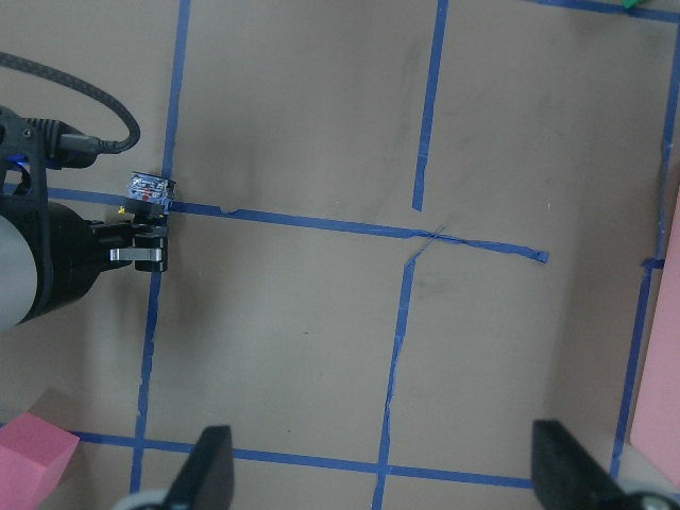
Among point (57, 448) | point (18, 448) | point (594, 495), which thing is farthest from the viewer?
point (57, 448)

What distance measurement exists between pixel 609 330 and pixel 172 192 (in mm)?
449

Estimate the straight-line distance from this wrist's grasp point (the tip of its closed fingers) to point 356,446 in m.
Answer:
0.363

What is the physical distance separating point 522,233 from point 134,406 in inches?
16.54

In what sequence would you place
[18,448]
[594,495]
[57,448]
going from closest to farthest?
[594,495]
[18,448]
[57,448]

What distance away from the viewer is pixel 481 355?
0.494 metres

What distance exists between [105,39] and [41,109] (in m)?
0.090

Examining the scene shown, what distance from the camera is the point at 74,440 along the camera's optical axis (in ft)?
1.589

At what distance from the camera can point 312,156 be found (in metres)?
0.474

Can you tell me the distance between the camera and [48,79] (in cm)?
46.1

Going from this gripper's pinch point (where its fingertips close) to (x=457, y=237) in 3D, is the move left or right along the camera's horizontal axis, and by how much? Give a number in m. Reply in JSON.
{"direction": "right", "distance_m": 0.101}

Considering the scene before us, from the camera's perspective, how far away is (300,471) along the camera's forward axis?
49.8 centimetres

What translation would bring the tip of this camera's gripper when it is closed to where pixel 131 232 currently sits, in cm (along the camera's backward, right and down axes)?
(-22.2, -17.5, -7.7)

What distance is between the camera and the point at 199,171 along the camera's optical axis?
1.553 feet

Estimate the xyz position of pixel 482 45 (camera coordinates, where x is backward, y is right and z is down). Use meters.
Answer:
(-0.469, 0.135, -0.201)

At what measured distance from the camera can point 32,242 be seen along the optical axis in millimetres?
279

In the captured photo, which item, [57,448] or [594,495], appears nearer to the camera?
[594,495]

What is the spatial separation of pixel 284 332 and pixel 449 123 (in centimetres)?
25.9

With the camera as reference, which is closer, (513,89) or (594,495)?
(594,495)

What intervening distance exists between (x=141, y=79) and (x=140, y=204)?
0.124 m

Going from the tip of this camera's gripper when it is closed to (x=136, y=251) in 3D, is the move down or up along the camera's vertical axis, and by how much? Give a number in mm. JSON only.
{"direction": "up", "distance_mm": 62}

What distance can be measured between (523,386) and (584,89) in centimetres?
29.7

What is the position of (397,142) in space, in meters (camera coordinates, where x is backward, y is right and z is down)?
(-0.475, 0.054, -0.109)

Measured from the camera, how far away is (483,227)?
0.483m

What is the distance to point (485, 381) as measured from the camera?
496 millimetres

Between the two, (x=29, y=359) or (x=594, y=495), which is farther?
(x=29, y=359)

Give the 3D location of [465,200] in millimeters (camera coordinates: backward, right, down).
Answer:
(-481, 121, -55)
